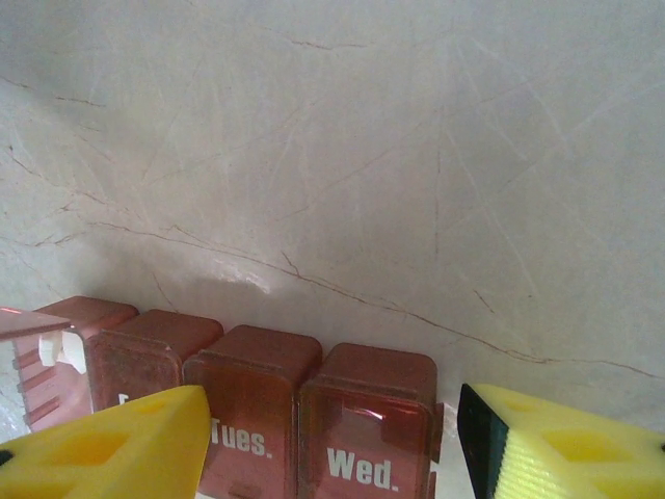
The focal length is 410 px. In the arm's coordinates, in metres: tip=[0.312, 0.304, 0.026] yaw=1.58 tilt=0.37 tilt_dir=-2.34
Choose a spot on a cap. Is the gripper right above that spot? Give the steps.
Cap: pixel (253, 371)
Spot straight below the gripper: (334, 405)
Error right in the image: about -0.016 m
Error up in the image: about 0.010 m
Image right, in the arm's axes = (cos(yaw), sin(yaw)) = (cos(1.58), sin(1.58)) = (-0.009, 1.000)
Image up, in the arm's axes = (-sin(yaw), cos(yaw)) = (-1.000, -0.009)
Move = error right * image right + error up * image up = -0.016 * (-0.009, 1.000) + 0.010 * (-1.000, -0.009) = (-0.010, -0.016) m
Target = tip + move = (0.312, 0.304) + (-0.010, -0.016) = (0.302, 0.288) m
Distance to move = sqrt((-0.010)^2 + (-0.016)^2) = 0.019 m
Lined up (within 0.02 m)? 0.019 < 0.02, so yes
